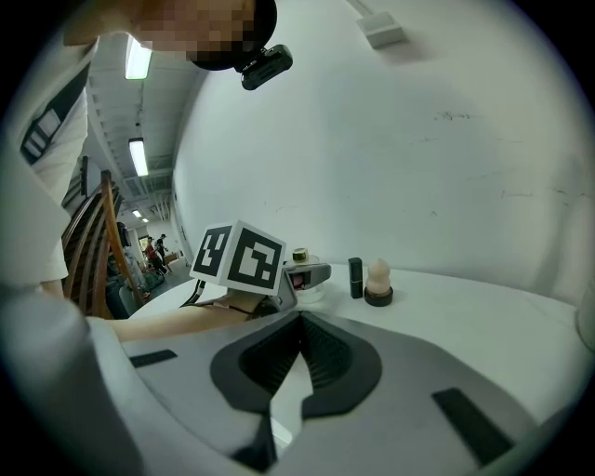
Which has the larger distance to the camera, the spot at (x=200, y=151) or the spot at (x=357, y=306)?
The spot at (x=200, y=151).
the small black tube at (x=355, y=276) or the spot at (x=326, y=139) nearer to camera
The small black tube at (x=355, y=276).
